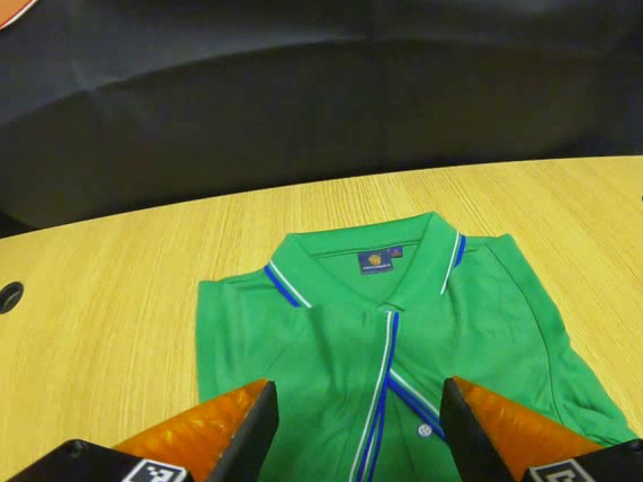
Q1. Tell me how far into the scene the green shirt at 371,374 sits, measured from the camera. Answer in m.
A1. ~0.211 m

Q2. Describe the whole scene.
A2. A green collared shirt with blue and white trim lies on a light wooden table, with a dark label inside its neck. Two orange and black gripper fingers reach in from the bottom of the view, spread apart over the shirt. Behind the table is a black surface, and a dark round inset sits in the tabletop at the left.

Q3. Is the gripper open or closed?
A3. Open

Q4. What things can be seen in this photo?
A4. Green shirt, wooden table, black backdrop, gripper fingers

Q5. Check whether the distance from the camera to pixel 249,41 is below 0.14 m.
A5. No

